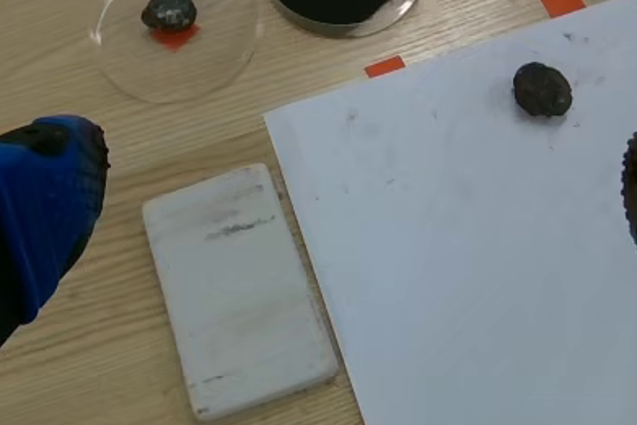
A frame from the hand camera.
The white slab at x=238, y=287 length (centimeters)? Somewhere around 10.2 centimeters.
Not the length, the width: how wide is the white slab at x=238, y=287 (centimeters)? It's about 6.3 centimeters across.
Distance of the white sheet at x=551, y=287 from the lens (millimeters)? The white sheet at x=551, y=287 sits about 282 millimeters away.
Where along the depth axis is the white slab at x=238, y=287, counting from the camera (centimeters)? Looks like 28.3 centimeters.
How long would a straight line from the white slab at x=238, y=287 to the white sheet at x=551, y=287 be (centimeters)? That's roughly 13.8 centimeters.
